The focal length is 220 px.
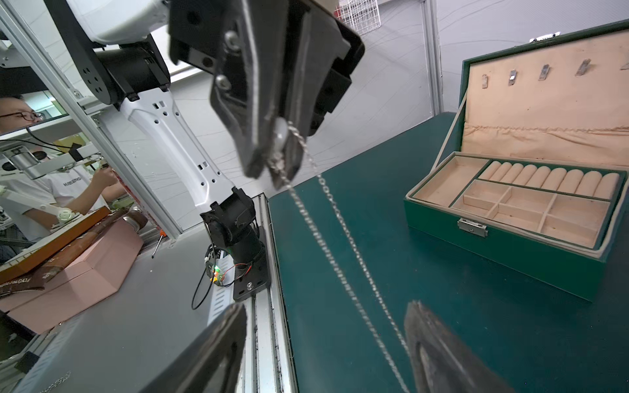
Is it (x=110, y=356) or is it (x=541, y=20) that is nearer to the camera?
(x=110, y=356)

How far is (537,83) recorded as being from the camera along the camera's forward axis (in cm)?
35.3

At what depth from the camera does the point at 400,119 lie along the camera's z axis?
2.647 ft

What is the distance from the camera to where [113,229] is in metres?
0.655

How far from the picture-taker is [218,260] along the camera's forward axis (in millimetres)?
486

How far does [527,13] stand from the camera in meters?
0.508

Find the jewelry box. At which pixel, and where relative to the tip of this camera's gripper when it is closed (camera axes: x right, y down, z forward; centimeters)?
[510, 251], offset (24.6, 1.9, 18.7)

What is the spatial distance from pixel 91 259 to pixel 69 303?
107mm

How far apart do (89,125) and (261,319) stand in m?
0.642

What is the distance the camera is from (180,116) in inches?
14.15

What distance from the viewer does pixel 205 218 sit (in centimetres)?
38.5

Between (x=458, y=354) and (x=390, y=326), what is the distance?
25.2 centimetres

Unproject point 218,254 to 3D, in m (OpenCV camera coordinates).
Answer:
(-0.225, 0.127, 0.496)

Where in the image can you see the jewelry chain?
(355, 250)

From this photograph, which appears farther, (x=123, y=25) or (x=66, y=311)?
(x=66, y=311)

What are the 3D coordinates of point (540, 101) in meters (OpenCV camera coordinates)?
(0.360, -0.141, 0.357)

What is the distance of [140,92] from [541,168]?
0.622 metres

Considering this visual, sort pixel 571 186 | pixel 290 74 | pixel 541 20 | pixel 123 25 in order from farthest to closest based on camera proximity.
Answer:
pixel 541 20
pixel 571 186
pixel 123 25
pixel 290 74

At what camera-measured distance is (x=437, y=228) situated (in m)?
0.358
